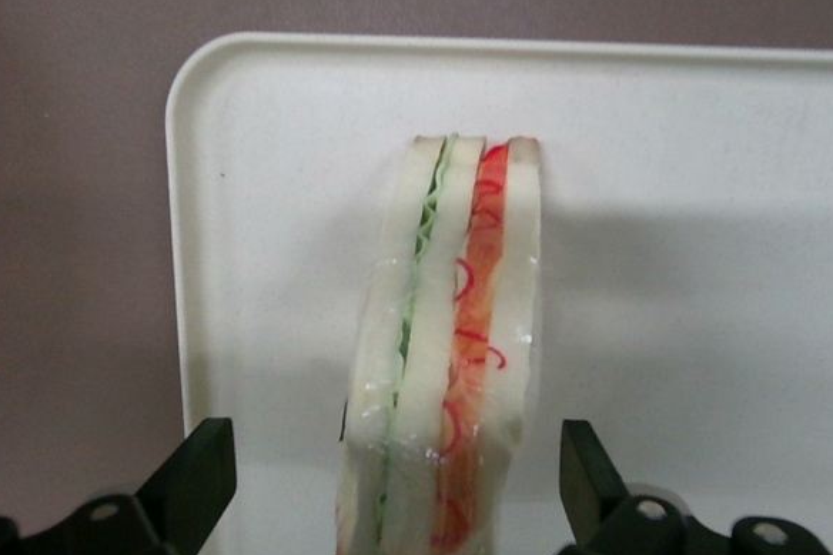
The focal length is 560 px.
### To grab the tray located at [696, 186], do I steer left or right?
For the tray located at [696, 186], it's right.

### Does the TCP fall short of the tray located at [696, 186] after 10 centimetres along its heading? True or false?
False.

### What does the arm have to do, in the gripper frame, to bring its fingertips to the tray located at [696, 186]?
It's 10.7 centimetres right, 6.8 centimetres up and 5.4 centimetres forward.

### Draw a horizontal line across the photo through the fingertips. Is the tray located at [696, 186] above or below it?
In the photo, the tray located at [696, 186] is above the fingertips.

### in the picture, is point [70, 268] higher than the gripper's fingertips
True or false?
True.

